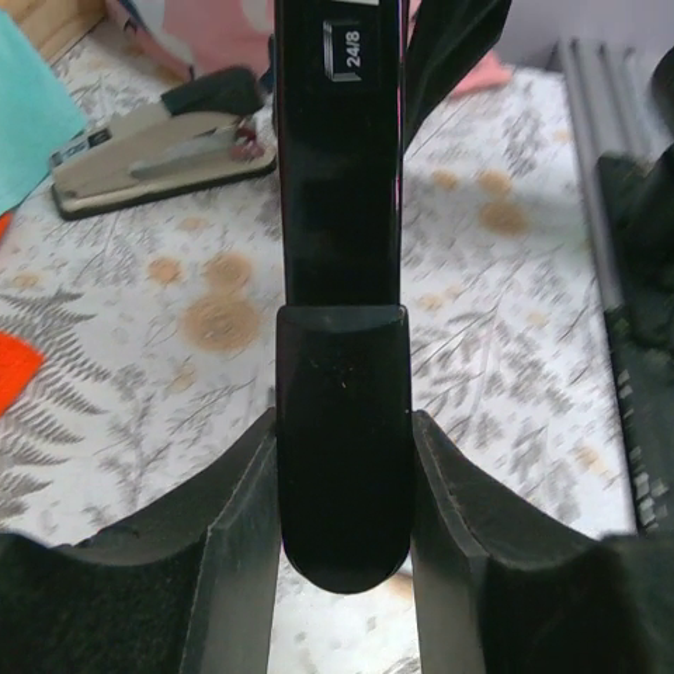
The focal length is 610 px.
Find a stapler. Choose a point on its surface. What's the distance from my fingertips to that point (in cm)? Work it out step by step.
Where the fingertips would meet: at (349, 419), depth ≈ 14.9 cm
Stapler: at (179, 148), depth ≈ 40.9 cm
Ahead = object depth − fingertip depth = 40.9 − 14.9 = 26.0 cm
Right of the fingertips ≈ -12.0 cm
Down from the fingertips ≈ -15.1 cm
Total distance = √(ahead² + right² + down²) = √(26.0² + (-12.0)² + (-15.1)²) = 32.4 cm
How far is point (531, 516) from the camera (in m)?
0.082
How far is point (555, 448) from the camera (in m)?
0.328
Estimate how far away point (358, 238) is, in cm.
12.6
